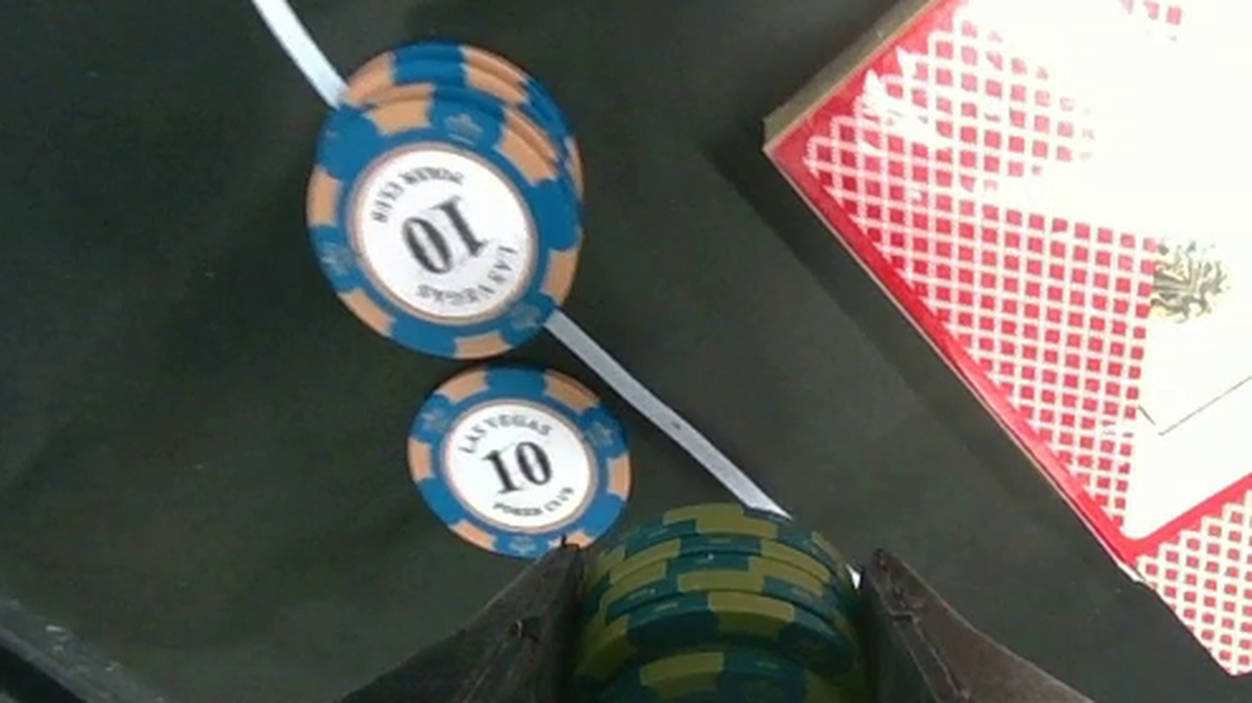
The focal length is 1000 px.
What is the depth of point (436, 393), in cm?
17.3
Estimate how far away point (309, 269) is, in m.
0.166
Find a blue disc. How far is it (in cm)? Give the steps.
Location: (519, 456)
Edge pixels: (408, 461), (628, 461)
Size in pixels = 628 - 408 = 220 px
True size ≈ 4.0 cm
Depth = focal length × true size / size in pixels = 1000 × 4.0 / 220 = 18.2 cm
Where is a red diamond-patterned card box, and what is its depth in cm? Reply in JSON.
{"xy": [1121, 163], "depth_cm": 13.1}
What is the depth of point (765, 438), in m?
0.178
